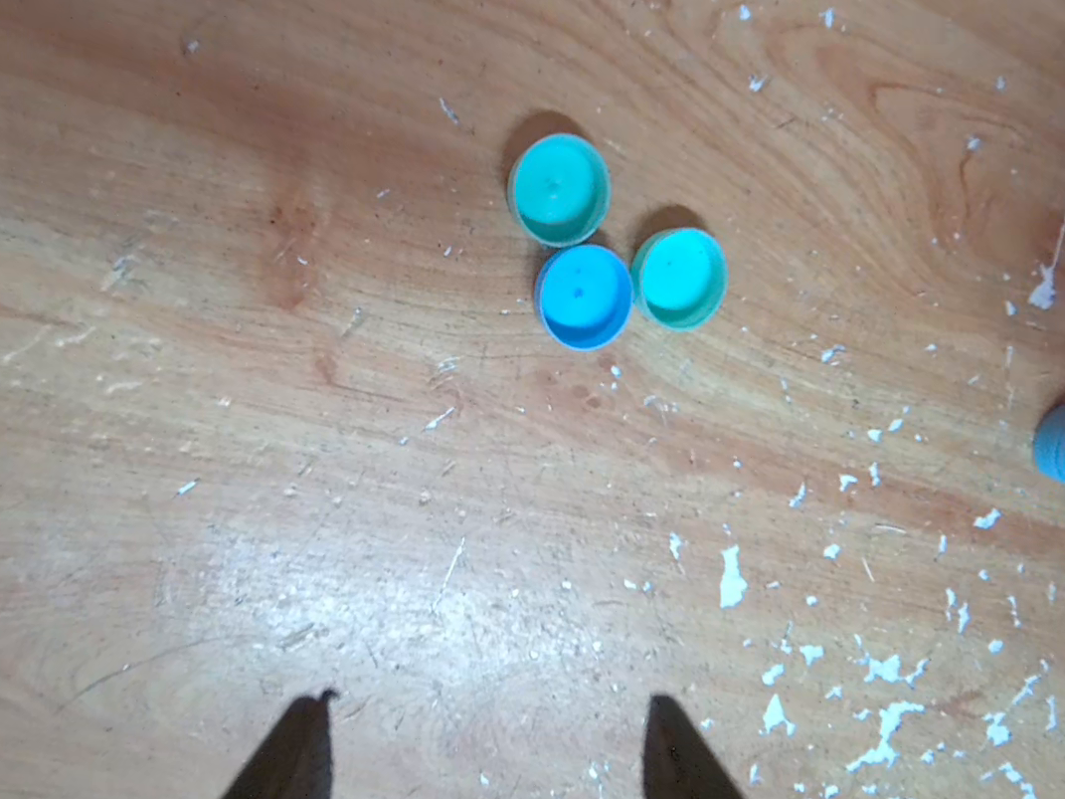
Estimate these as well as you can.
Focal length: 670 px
The round blue plastic cap at (584, 293) is approximately 0.027 m in width.
From where the picture was taken, the round blue plastic cap at (584, 293) is about 0.184 m away.
